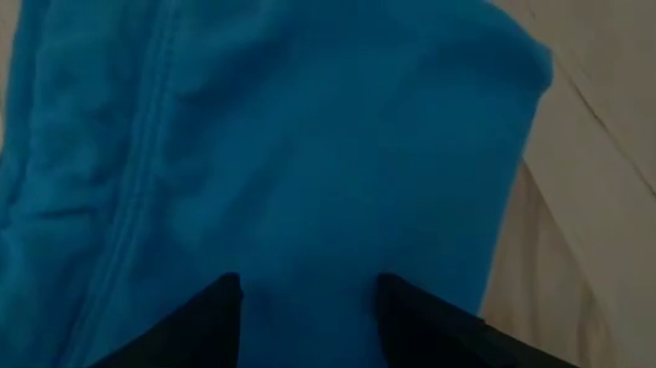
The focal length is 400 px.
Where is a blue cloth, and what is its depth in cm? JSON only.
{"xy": [275, 140], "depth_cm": 12.6}
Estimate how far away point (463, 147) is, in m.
0.12
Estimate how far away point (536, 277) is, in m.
0.12
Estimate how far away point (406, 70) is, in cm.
12.4
